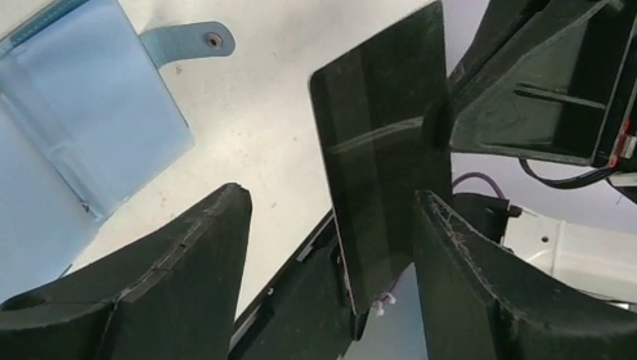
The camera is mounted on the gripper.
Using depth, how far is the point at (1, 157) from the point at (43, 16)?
about 6.6 centimetres
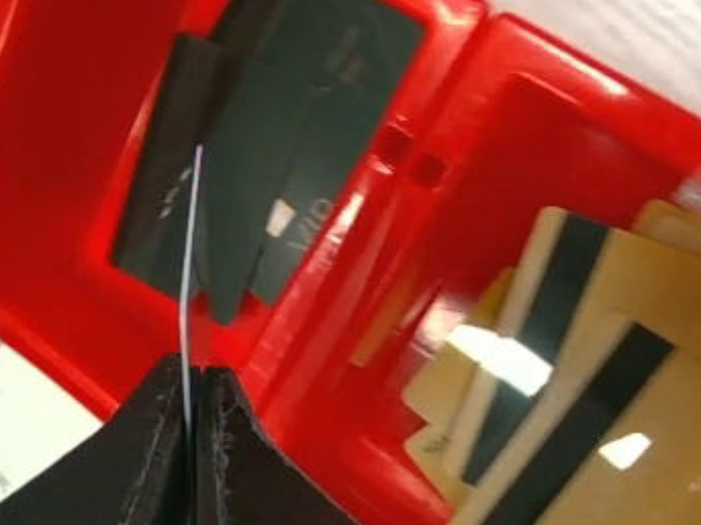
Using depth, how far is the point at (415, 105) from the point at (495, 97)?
about 1.7 centimetres
